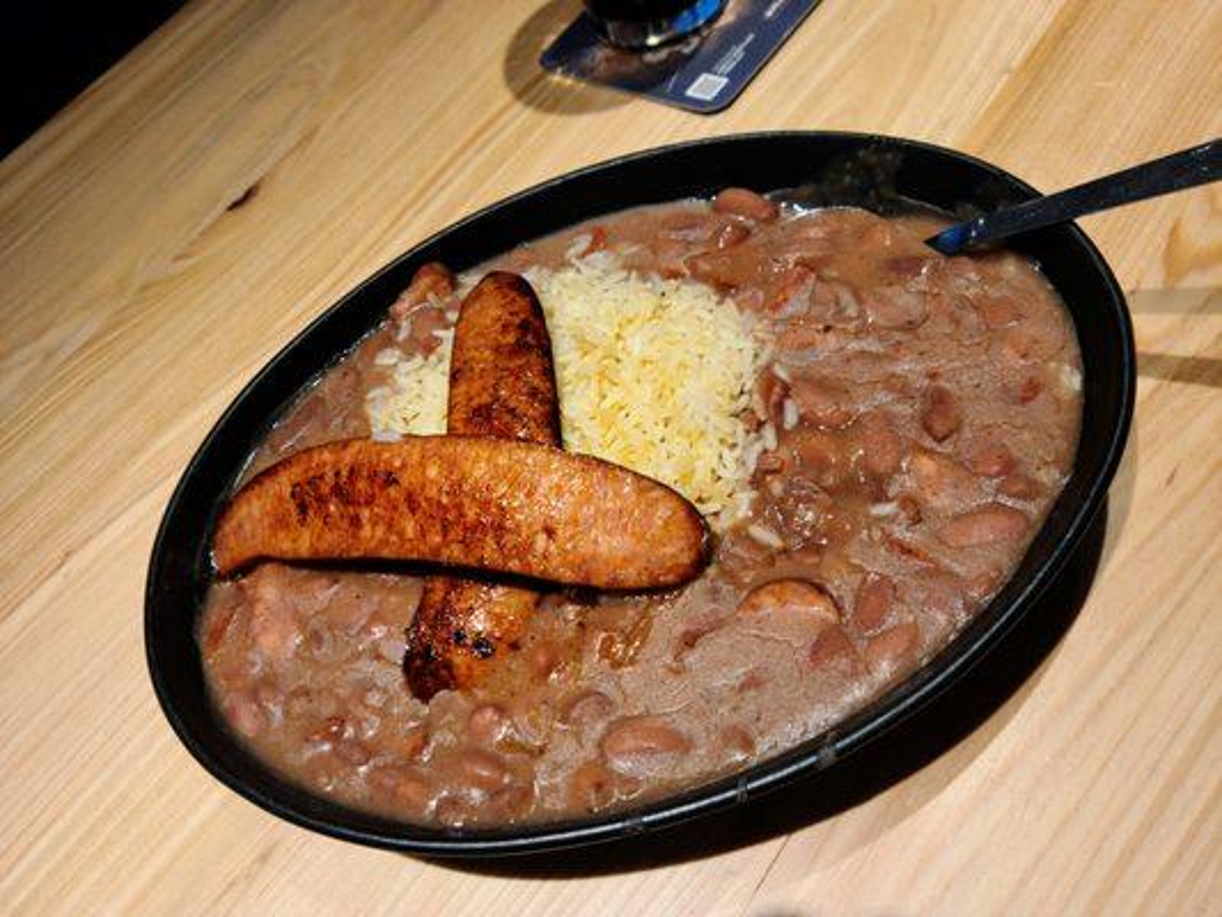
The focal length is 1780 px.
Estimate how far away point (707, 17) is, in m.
0.632
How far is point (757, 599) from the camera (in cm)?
42.8
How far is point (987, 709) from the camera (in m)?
0.422
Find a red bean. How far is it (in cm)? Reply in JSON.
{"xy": [789, 599], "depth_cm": 42.6}
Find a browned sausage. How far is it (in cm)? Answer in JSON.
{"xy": [466, 514], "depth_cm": 43.1}
